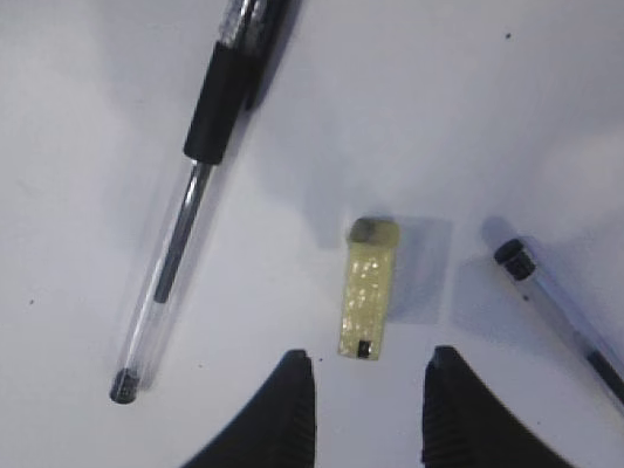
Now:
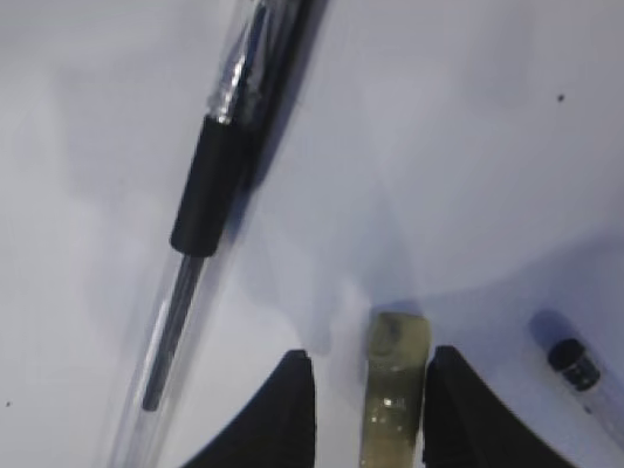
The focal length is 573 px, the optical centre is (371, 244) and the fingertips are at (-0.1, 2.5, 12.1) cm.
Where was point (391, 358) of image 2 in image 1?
[366, 244]
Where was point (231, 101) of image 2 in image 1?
[238, 29]
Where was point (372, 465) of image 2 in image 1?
[350, 333]
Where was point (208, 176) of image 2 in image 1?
[218, 92]
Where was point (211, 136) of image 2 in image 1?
[220, 59]
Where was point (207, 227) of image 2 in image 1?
[215, 139]
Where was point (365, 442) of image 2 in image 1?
[345, 314]
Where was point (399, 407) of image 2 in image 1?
[374, 285]
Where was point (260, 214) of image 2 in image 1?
[260, 130]
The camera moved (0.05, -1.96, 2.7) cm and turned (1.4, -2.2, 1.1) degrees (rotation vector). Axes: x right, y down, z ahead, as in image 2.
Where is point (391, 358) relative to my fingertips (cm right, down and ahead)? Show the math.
Match in image 1: (366, 244)
Lens distortion: small
With the camera's turn undone = (366, 244) rotated by (-1.4, 2.2, -1.1) degrees = (388, 258)
Shift in y = 258 - 358 = -100 px
Pixels from centre = 258 - 244 = 14 px
Depth = (focal length × move down - pixels from centre × move ahead) / shift = (573 × (-1.96) - 14 × 2.7) / (-100) = (-1123.08 - 37.8) / (-100) = -1160.88 / (-100) = 11.6 cm
Right of the camera = (x - centre x) × depth / focal length = (391 - 371) × 11.6 / 573 = 0.4 cm
Down from the camera = (y - centre y) × depth / focal length = (358 - 244) × 11.6 / 573 = 2.3 cm
From the fingertips = (right, down, depth) - fingertips = (0.4, 2.3, 11.6) - (-0.1, 2.5, 12.1) = (0.5, -0.2, -0.5) cm
Would closing now pinch that exact spot? yes
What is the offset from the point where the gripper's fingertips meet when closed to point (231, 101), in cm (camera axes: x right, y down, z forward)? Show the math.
Match in image 1: (238, 29)
Lens distortion: small
With the camera's turn undone = (238, 29) rotated by (-1.4, 2.2, -1.1) degrees = (258, 49)
Shift in y = 49 - 101 = -52 px
Pixels from centre = 49 - 244 = -195 px
Depth = (focal length × move down - pixels from centre × move ahead) / shift = (573 × (-1.96) - (-195) × 2.7) / (-52) = (-1123.08 - (-526.5)) / (-52) = -596.58 / (-52) = 11.5 cm
Right of the camera = (x - centre x) × depth / focal length = (231 - 371) × 11.5 / 573 = -2.8 cm
Down from the camera = (y - centre y) × depth / focal length = (101 - 244) × 11.5 / 573 = -2.9 cm
From the fingertips = (right, down, depth) - fingertips = (-2.8, -2.9, 11.5) - (-0.1, 2.5, 12.1) = (-2.7, -5.4, -0.6) cm
Would closing now pinch that exact spot? no
